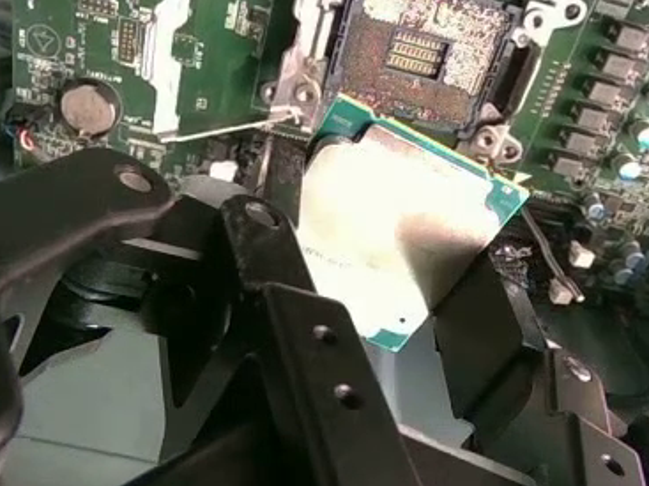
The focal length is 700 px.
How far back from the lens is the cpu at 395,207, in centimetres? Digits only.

14.0

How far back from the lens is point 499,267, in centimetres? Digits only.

14.0

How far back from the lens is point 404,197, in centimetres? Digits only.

13.9

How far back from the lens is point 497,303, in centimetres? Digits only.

13.3

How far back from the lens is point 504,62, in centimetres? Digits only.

25.2

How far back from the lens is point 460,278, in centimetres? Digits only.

14.6

